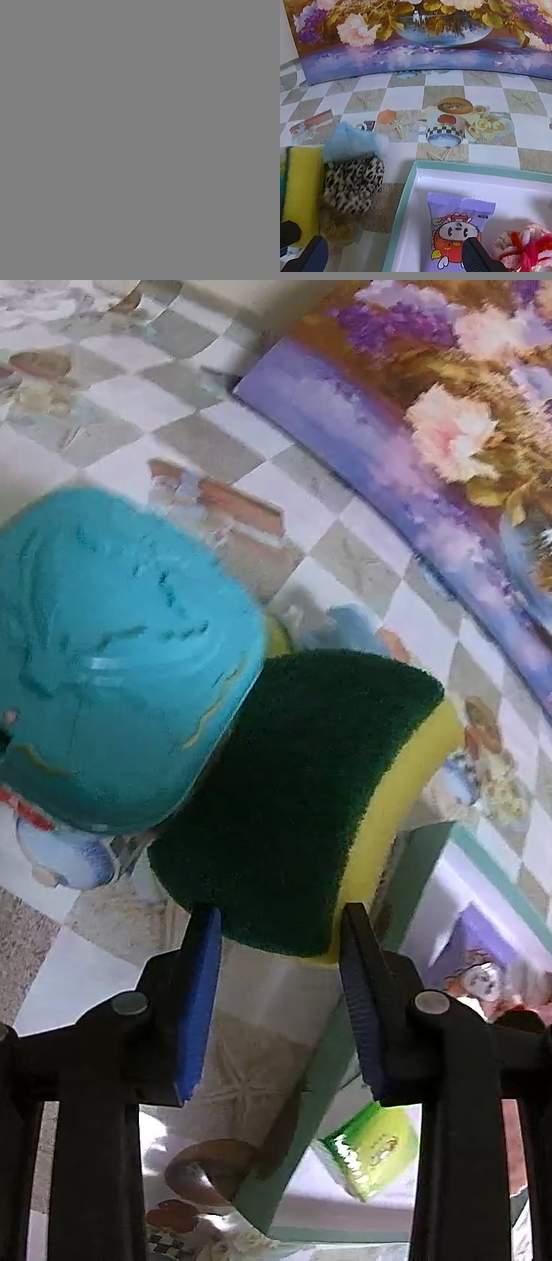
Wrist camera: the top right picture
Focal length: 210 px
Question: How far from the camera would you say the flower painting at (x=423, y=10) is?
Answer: I'd say 323 millimeters.

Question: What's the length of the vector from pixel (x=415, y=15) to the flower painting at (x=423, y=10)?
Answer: 17 millimeters or so.

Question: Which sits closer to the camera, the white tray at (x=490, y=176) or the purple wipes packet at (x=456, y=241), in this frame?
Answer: I'd say the purple wipes packet.

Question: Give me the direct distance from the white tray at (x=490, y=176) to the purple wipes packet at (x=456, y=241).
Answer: About 86 millimeters, straight-line.

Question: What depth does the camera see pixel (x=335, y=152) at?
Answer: Pixel (x=335, y=152) sits about 205 millimeters away.

